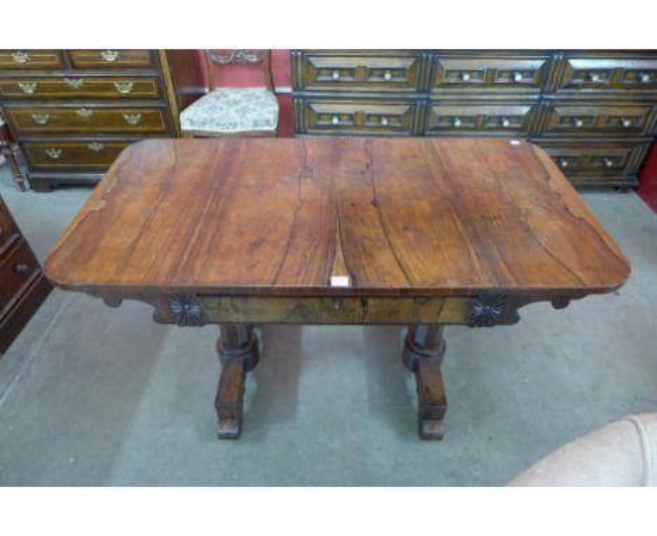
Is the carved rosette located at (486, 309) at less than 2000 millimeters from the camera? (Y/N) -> Y
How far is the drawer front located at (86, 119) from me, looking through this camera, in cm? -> Approx. 251.5 centimeters
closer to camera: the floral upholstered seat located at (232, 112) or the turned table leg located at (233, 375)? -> The turned table leg
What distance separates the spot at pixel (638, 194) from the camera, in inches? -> Approx. 109.2 inches
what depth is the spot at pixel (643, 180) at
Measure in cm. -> Approx. 272.2 centimeters
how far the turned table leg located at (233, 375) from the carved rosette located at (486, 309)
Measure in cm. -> Approx. 86.4 centimeters
